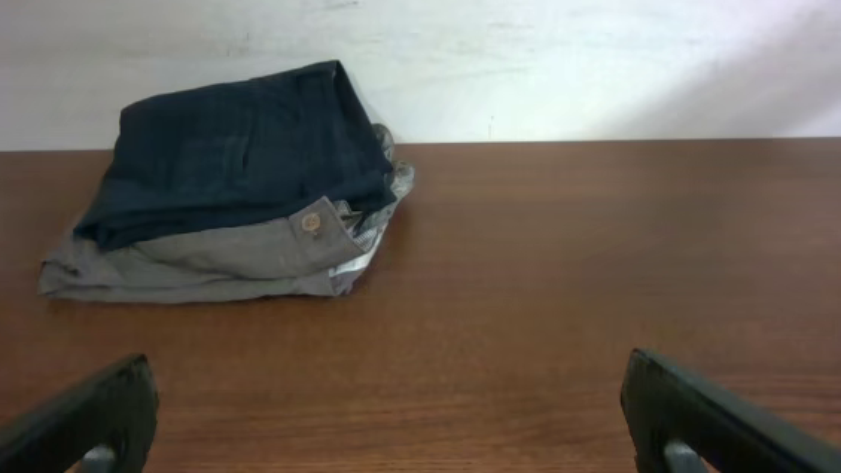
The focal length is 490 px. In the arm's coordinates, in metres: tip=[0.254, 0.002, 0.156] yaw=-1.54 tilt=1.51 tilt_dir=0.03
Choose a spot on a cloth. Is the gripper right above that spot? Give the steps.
Cloth: at (234, 150)
Where the gripper would land: below the picture
Gap right in the picture ≈ -0.146 m
Gap up in the picture ≈ 0.340 m
Picture right, in the arm's axes = (cos(yaw), sin(yaw)) = (cos(-1.54), sin(-1.54)) = (0.031, -1.000)
Picture up, in the arm's axes = (-sin(yaw), cos(yaw)) = (1.000, 0.031)
Move = gap right × picture right + gap up × picture up = -0.146 × (0.031, -1.000) + 0.340 × (1.000, 0.031) = (0.335, 0.157) m
New position = tip + move = (0.254, 0.002) + (0.335, 0.157) = (0.589, 0.159) m
Length of the move = √(0.335² + 0.157²) = 0.370 m
Lined up (within 0.02 m)? 0.370 ≥ 0.02, so no
